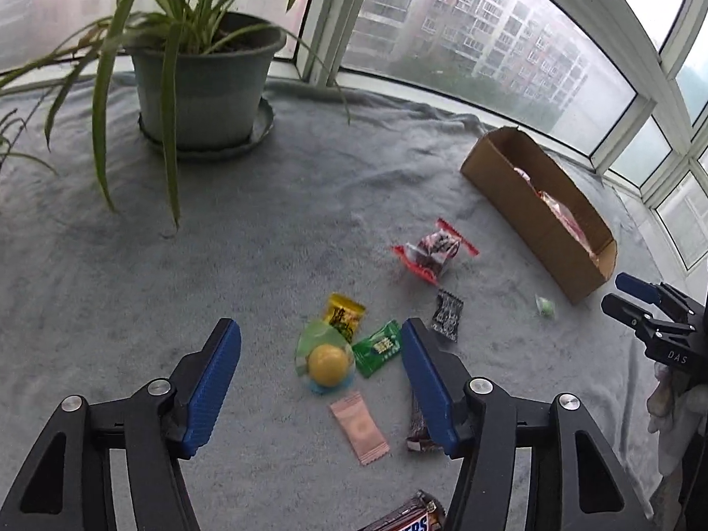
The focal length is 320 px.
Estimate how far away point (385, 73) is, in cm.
46.1
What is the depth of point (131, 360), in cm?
16.9
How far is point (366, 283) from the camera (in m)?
0.253
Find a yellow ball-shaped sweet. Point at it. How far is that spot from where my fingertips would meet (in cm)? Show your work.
Where the fingertips would meet: at (320, 323), depth: about 13.1 cm
Yellow ball-shaped sweet: at (327, 365), depth: about 18.9 cm
Ahead = object depth - fingertip depth = 18.9 - 13.1 = 5.8 cm
Right of the fingertips: about 0.5 cm
Down from the fingertips: about 4.3 cm
Distance = sqrt(ahead^2 + right^2 + down^2) = sqrt(5.8^2 + 0.5^2 + 4.3^2) = 7.2 cm
